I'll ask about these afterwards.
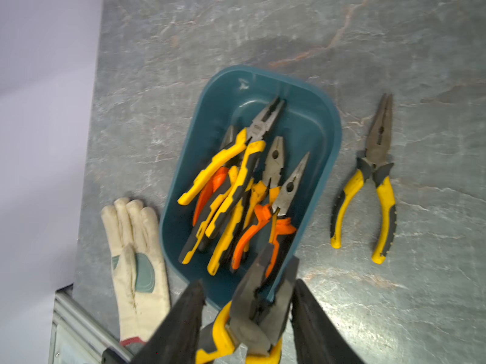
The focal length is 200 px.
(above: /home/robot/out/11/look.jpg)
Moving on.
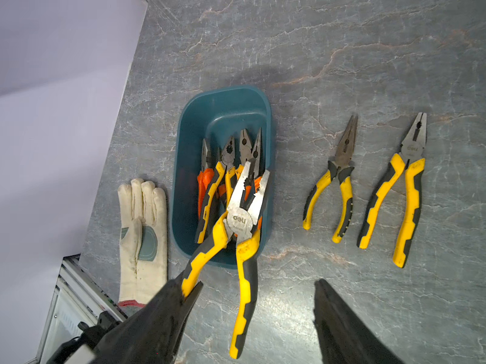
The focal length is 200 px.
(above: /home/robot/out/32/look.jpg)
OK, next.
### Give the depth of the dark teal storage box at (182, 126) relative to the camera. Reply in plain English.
The dark teal storage box at (182, 126) sits about 34.2 cm away.

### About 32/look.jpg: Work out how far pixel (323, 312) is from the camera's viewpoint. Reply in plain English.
Looks like 8.5 cm.

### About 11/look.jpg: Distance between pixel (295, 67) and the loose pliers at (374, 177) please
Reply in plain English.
Around 15.3 cm, point to point.

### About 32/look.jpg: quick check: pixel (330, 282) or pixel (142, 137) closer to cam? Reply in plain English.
It's pixel (330, 282).

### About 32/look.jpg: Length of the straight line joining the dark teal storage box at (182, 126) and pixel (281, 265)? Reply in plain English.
The distance is about 26.2 cm.

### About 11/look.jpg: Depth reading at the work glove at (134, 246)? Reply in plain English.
37.8 cm from the camera.

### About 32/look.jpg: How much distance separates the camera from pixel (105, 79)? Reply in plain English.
51.0 cm, roughly.

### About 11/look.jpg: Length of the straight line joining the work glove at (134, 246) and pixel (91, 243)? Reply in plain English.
Somewhere around 15.8 cm.

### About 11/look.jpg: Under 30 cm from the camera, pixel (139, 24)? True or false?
False.

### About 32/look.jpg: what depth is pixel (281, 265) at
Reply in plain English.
The depth is 31.7 cm.

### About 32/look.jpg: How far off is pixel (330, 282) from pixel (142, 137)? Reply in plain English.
Estimated: 47.1 cm.

